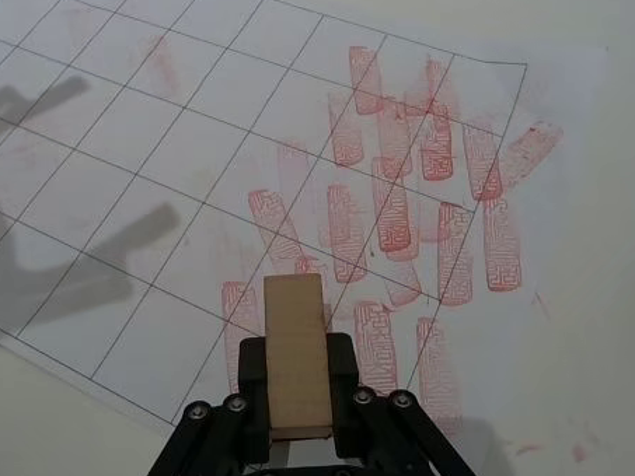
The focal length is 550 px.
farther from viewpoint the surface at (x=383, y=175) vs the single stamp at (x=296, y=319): surface at (x=383, y=175)
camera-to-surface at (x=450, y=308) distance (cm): 20.4
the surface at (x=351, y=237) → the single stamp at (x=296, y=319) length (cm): 5.7
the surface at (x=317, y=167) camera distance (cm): 22.3
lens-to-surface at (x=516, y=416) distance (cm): 19.1
